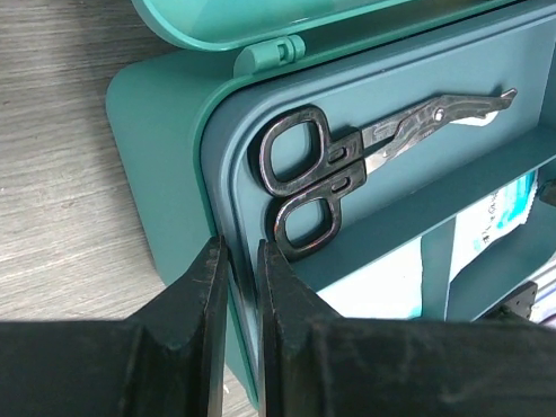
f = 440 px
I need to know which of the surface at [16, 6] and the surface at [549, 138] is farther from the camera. surface at [549, 138]
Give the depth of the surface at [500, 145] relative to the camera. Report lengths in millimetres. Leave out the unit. 243
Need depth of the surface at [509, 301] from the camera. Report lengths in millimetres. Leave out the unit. 613
